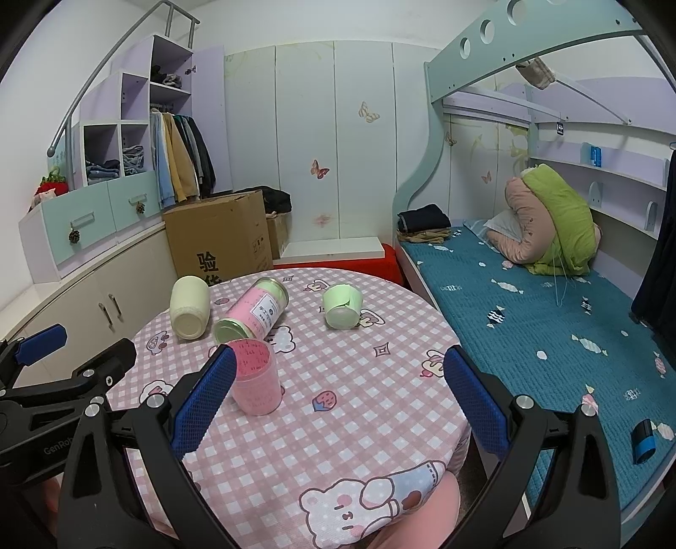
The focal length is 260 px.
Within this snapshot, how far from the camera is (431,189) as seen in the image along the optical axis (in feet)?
5.44

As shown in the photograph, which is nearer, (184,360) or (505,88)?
(184,360)

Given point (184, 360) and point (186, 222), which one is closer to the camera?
point (184, 360)

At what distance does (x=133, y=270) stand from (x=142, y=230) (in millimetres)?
268

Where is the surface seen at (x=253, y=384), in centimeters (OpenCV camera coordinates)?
(-8.3, 10.8, 23.1)

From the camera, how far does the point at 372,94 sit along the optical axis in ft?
4.58

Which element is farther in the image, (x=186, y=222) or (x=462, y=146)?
(x=462, y=146)

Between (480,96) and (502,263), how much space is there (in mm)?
1179

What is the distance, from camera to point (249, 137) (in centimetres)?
150.8

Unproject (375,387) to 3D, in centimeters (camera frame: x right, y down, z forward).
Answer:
(4.4, 13.3, 28.5)

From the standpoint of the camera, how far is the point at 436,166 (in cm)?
157.4

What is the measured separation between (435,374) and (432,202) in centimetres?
163.7

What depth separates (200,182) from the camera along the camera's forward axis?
138.0 centimetres

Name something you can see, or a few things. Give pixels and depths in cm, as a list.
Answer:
- cream cup (189, 306): 36.0 cm
- pink-and-green tin (252, 310): 34.5 cm
- small green cup (342, 305): 36.7 cm
- pink translucent cup (256, 378): 23.0 cm
- teal cover (549, 338): 65.4 cm

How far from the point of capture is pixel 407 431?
0.732 feet

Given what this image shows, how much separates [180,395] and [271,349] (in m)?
0.20

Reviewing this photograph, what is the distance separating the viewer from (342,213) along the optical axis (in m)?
1.75

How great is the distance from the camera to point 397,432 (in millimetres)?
224
